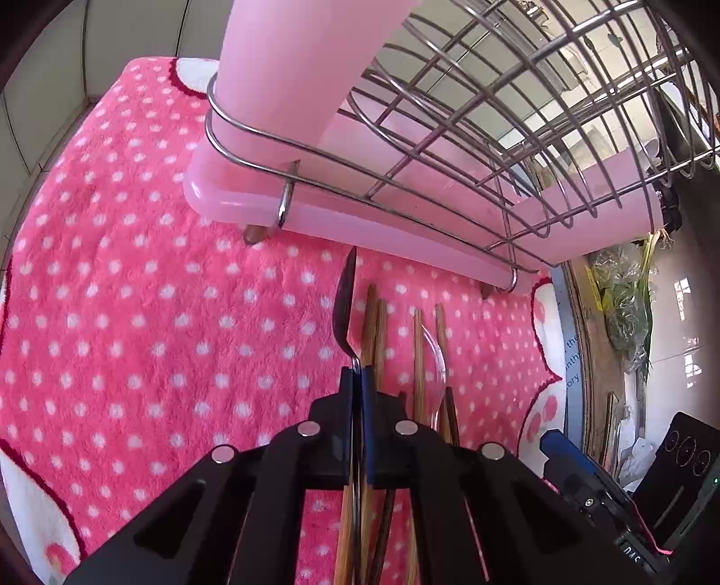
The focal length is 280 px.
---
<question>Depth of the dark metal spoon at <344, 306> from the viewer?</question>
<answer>Looking through the camera, the dark metal spoon at <344, 306> is about 129 mm away.</answer>
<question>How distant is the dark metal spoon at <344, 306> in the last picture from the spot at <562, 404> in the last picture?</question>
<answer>Straight-line distance, the spot at <562, 404> in the last picture to the dark metal spoon at <344, 306> in the last picture: 294 mm.</answer>
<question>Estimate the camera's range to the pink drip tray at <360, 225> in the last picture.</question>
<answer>The range from the camera to the pink drip tray at <360, 225> in the last picture is 133 mm.</answer>
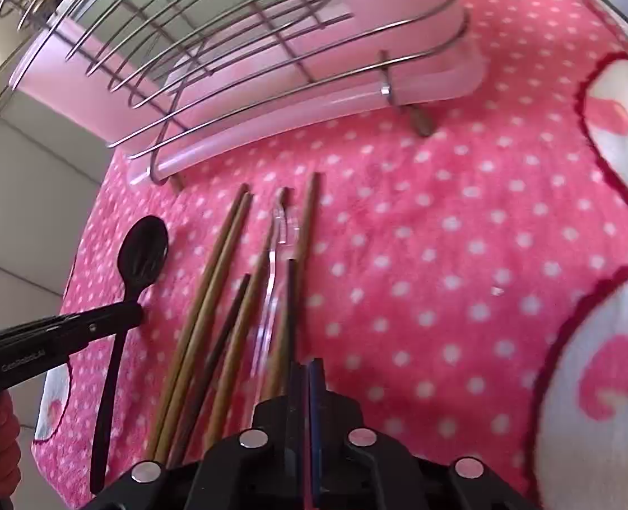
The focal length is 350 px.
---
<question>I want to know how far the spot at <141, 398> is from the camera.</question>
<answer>Relative to the camera, the spot at <141, 398> sits at a depth of 190 mm.</answer>
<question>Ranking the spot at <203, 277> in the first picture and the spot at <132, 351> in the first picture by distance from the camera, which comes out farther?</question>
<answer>Seen from the camera, of the spot at <203, 277> in the first picture and the spot at <132, 351> in the first picture the further one is the spot at <203, 277> in the first picture.</answer>
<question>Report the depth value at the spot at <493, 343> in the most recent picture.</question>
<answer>The picture puts the spot at <493, 343> in the most recent picture at a depth of 116 mm.</answer>
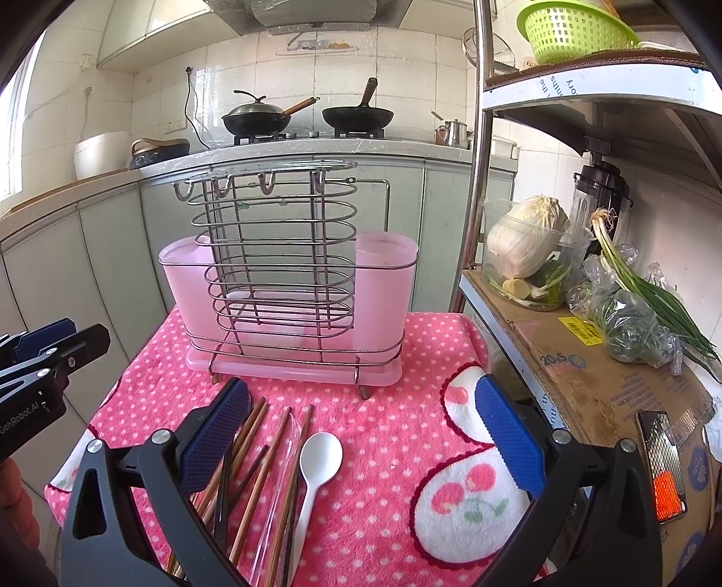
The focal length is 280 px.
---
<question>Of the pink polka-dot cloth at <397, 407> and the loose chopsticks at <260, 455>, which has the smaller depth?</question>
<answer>Comparing the pink polka-dot cloth at <397, 407> with the loose chopsticks at <260, 455>, the nearer to the camera is the loose chopsticks.</answer>
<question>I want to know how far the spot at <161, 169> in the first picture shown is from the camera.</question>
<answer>The picture puts the spot at <161, 169> in the first picture shown at a depth of 117 mm.</answer>
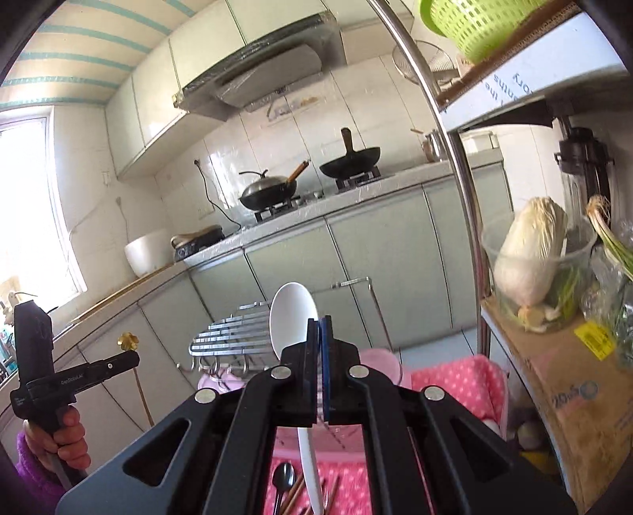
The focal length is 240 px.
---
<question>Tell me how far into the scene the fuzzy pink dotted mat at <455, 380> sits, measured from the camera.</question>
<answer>From where the picture was taken, the fuzzy pink dotted mat at <455, 380> is about 305 mm away.</answer>
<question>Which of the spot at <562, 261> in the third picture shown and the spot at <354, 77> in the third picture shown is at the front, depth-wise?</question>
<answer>The nearer to the camera, of the spot at <562, 261> in the third picture shown and the spot at <354, 77> in the third picture shown, is the spot at <562, 261> in the third picture shown.</answer>
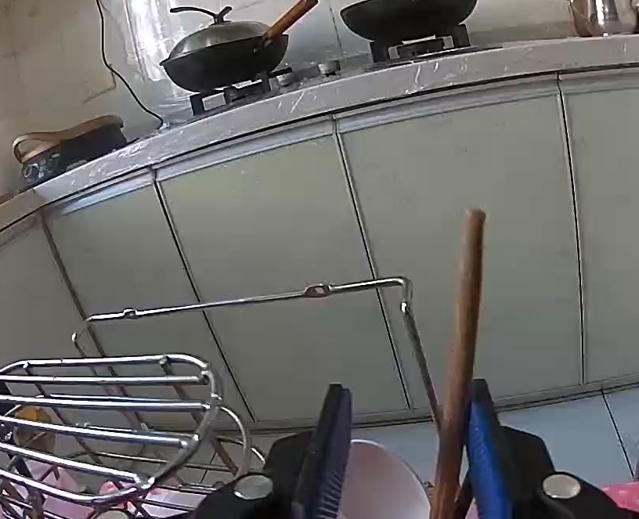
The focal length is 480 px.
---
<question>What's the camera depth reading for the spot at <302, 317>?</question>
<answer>The depth of the spot at <302, 317> is 1011 mm.</answer>
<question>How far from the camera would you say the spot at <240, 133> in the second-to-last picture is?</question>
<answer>Measured from the camera, the spot at <240, 133> in the second-to-last picture is 1427 mm away.</answer>
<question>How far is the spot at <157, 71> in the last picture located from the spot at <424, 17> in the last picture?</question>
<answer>A string stretched from the spot at <157, 71> in the last picture to the spot at <424, 17> in the last picture would measure 936 mm.</answer>
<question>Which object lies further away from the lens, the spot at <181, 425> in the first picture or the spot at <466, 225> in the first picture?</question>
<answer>Of the spot at <181, 425> in the first picture and the spot at <466, 225> in the first picture, the more distant from the viewpoint is the spot at <466, 225> in the first picture.</answer>
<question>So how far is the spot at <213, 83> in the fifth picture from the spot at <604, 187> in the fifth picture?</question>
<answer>distance from the spot at <213, 83> in the fifth picture to the spot at <604, 187> in the fifth picture is roughly 890 mm</answer>
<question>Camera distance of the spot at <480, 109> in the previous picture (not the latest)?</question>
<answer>The estimated depth of the spot at <480, 109> in the previous picture (not the latest) from the camera is 210 mm.</answer>
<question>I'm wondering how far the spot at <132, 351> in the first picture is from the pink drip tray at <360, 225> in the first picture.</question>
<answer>The spot at <132, 351> in the first picture lies at a distance from the pink drip tray at <360, 225> in the first picture of about 126 mm.</answer>
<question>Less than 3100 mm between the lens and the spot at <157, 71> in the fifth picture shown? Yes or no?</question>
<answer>yes</answer>
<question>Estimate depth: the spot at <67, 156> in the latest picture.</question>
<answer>In camera coordinates, the spot at <67, 156> in the latest picture has a depth of 1054 mm.</answer>
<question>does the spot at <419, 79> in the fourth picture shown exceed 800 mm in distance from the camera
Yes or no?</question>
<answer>no</answer>
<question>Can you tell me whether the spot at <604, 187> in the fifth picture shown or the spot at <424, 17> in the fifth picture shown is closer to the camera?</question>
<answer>Out of the spot at <604, 187> in the fifth picture shown and the spot at <424, 17> in the fifth picture shown, closest to the camera is the spot at <604, 187> in the fifth picture shown.</answer>
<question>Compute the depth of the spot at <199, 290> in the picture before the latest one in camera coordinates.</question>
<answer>The camera is separated from the spot at <199, 290> in the picture before the latest one by 1190 mm.</answer>
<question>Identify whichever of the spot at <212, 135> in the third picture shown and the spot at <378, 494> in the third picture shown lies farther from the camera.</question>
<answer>Comparing the spot at <212, 135> in the third picture shown with the spot at <378, 494> in the third picture shown, the object at greater depth is the spot at <212, 135> in the third picture shown.</answer>
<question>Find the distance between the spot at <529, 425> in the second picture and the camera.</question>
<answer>The depth of the spot at <529, 425> in the second picture is 98 mm.</answer>
